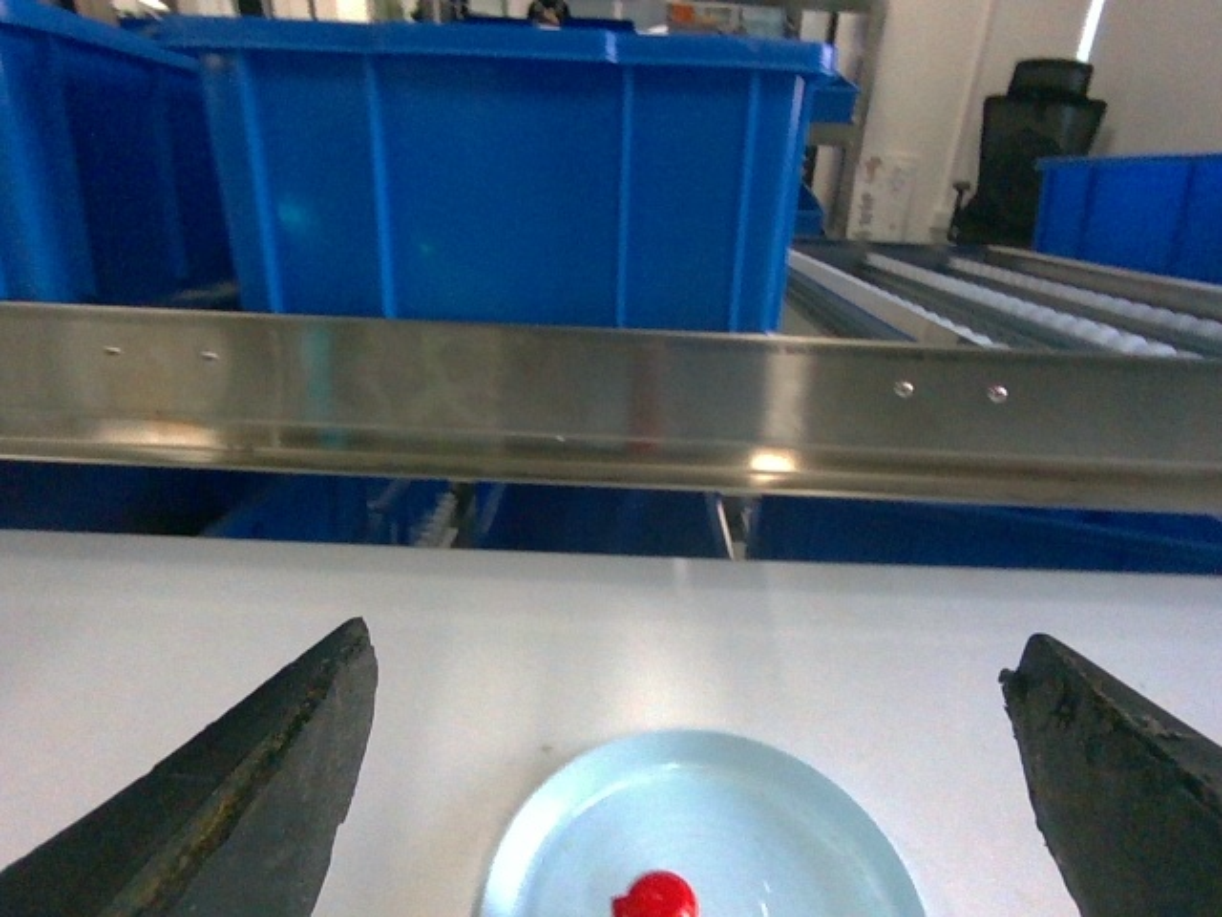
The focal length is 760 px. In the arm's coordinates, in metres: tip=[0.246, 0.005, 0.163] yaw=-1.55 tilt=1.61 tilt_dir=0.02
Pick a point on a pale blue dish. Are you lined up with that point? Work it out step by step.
Pale blue dish: at (718, 810)
Going straight down, the gripper lands: below the picture
Gap right in the picture: about 0.043 m
Gap up in the picture: about 0.173 m
Picture right, in the arm's axes = (cos(yaw), sin(yaw)) = (cos(-1.55), sin(-1.55)) = (0.021, -1.000)
Picture up, in the arm's axes = (-sin(yaw), cos(yaw)) = (1.000, 0.021)
Move = gap right * picture right + gap up * picture up = 0.043 * (0.021, -1.000) + 0.173 * (1.000, 0.021) = (0.174, -0.039) m
New position = tip + move = (0.246, 0.005) + (0.174, -0.039) = (0.420, -0.034) m
Distance to move = sqrt(0.174^2 + (-0.039)^2) = 0.178 m
Lined up (within 0.02 m)? 0.178 >= 0.02, so no
